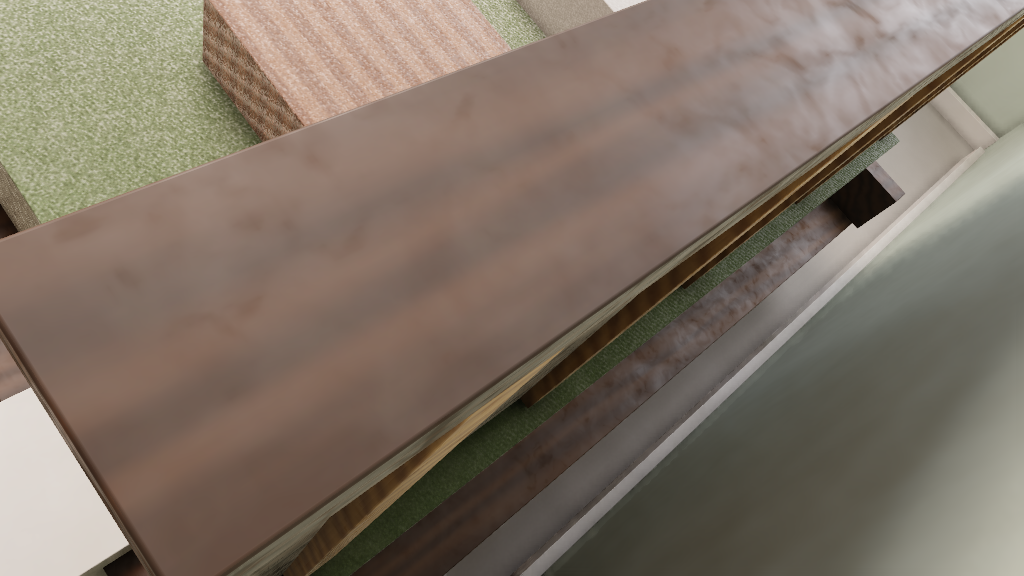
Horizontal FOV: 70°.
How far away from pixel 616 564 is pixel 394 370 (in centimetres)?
104.8

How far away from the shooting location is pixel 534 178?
303 mm

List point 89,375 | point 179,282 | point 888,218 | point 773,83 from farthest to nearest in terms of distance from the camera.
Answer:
point 888,218 → point 773,83 → point 179,282 → point 89,375

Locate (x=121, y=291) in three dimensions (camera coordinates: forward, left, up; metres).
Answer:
(0.222, 0.118, -0.001)

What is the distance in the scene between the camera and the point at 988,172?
2.322 meters

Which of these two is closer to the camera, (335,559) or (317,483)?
(317,483)

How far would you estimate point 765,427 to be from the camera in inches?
51.73

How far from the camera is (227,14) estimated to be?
3.409ft

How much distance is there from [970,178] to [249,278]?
9.300 feet

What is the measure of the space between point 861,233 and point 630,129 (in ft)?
8.278

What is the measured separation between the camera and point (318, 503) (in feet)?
0.706

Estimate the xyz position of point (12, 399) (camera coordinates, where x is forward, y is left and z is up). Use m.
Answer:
(0.958, 0.652, -0.146)

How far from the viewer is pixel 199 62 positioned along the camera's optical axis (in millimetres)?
1153

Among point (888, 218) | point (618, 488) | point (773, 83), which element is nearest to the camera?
point (773, 83)

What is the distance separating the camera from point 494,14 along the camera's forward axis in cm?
145.5

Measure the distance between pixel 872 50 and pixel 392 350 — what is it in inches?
14.59

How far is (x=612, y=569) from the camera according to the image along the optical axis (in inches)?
46.08

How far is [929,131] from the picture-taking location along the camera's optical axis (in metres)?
3.039

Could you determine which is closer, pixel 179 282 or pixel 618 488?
pixel 179 282

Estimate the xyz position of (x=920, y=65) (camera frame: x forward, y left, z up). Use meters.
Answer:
(0.463, -0.258, 0.140)

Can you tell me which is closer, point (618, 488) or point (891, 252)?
point (618, 488)

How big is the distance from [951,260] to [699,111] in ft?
4.546

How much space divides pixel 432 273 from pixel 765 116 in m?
0.214
